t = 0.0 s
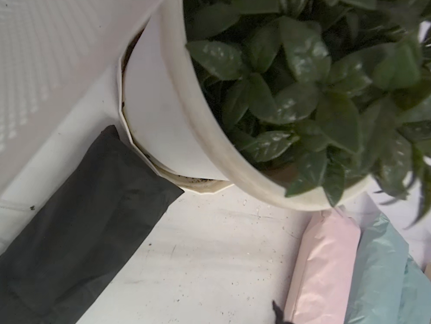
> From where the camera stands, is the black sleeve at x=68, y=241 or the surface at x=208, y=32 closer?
the surface at x=208, y=32
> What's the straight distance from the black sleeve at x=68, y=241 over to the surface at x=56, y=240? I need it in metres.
approximately 0.008 meters
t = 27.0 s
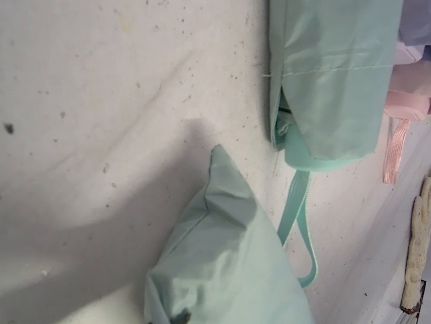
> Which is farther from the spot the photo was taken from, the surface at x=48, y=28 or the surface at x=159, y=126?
the surface at x=159, y=126
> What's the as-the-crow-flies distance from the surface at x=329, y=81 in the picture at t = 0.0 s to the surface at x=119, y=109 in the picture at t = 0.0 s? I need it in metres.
approximately 0.166 meters
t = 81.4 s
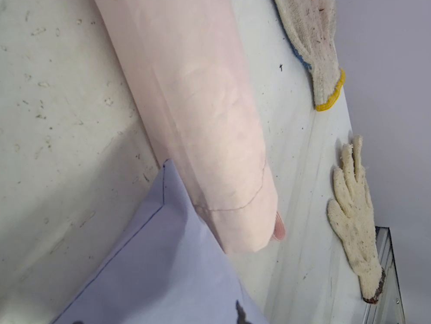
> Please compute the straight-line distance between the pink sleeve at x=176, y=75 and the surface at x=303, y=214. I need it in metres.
approximately 0.227 meters
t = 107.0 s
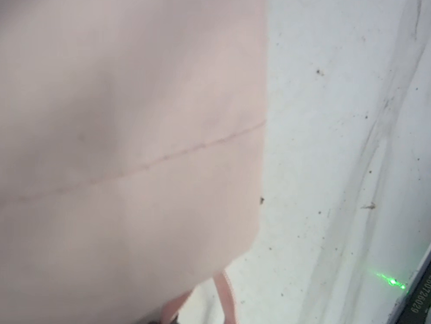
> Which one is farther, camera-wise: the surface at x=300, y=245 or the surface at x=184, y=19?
the surface at x=300, y=245
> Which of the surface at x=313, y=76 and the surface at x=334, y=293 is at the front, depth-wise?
the surface at x=313, y=76
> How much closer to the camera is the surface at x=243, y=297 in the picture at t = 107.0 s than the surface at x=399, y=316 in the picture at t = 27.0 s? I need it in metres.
0.417 meters
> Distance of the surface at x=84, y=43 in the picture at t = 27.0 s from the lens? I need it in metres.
approximately 0.081 meters
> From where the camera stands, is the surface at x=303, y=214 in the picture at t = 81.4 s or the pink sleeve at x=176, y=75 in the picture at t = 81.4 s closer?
the pink sleeve at x=176, y=75 in the picture at t = 81.4 s
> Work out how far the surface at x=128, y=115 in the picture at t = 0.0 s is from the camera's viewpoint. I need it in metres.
approximately 0.228 meters
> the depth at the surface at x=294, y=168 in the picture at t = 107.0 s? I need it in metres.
approximately 0.123 meters
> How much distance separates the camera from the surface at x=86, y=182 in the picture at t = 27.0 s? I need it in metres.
approximately 0.088 meters
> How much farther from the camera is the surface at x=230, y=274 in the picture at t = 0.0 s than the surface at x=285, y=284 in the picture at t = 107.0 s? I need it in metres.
0.167 meters
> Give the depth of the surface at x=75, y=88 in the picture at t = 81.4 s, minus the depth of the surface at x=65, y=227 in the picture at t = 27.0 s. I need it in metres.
0.032 meters
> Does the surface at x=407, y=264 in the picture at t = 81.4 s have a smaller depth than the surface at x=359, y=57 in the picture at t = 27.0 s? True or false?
false
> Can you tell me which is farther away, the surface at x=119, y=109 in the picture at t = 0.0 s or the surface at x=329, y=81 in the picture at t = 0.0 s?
the surface at x=119, y=109 in the picture at t = 0.0 s
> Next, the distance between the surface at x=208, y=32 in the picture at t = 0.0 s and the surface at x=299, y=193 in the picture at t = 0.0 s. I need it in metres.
approximately 0.079 meters
